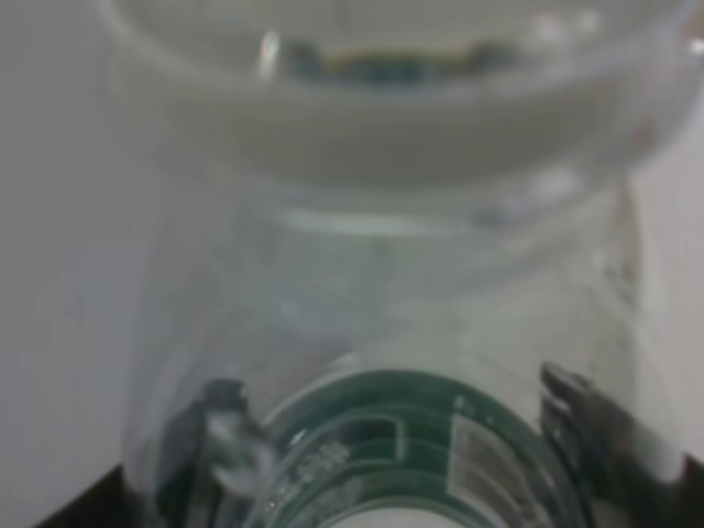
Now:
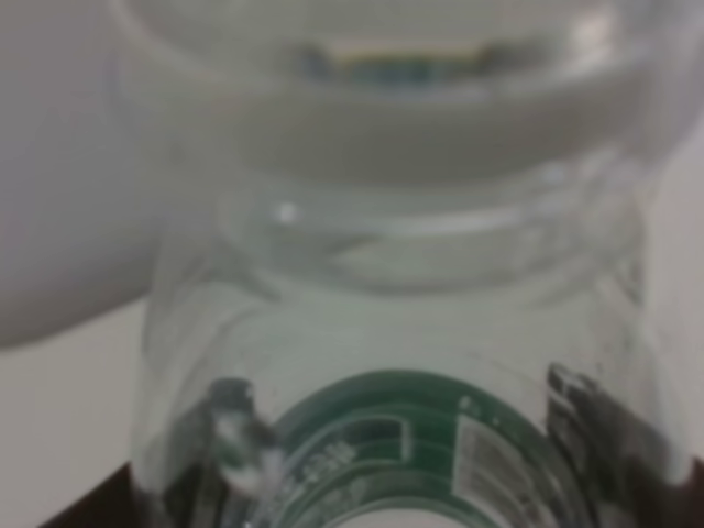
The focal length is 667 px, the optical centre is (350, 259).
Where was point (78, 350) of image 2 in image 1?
out of view
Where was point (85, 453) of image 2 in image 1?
out of view
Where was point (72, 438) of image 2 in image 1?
out of view
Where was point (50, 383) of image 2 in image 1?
out of view
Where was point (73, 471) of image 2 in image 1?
out of view
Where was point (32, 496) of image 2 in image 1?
out of view
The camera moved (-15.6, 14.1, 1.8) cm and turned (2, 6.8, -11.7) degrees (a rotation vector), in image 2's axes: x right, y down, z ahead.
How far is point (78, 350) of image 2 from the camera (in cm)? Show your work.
Match in image 1: out of view, so can't triangulate
Depth ≈ 25.3 cm
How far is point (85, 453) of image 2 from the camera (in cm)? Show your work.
Match in image 1: out of view, so can't triangulate
Depth ≈ 21.5 cm
